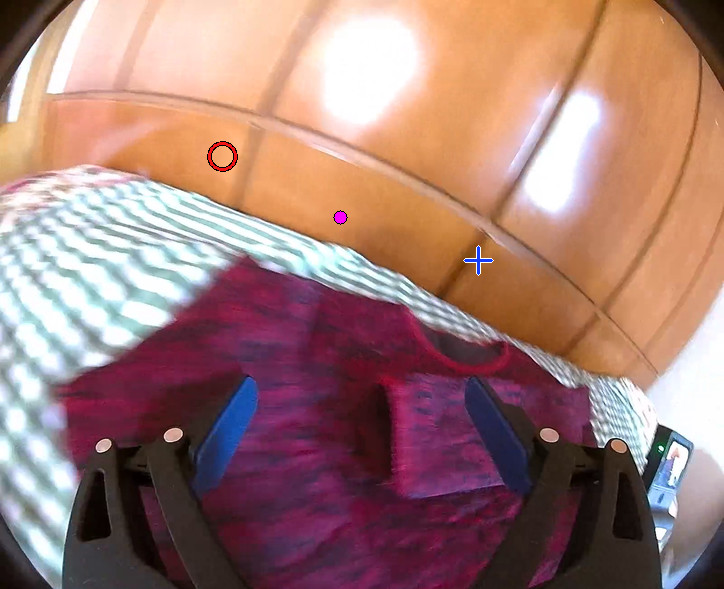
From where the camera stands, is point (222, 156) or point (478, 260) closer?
point (222, 156)
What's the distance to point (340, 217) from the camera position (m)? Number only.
0.419
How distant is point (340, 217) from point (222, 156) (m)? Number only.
0.222
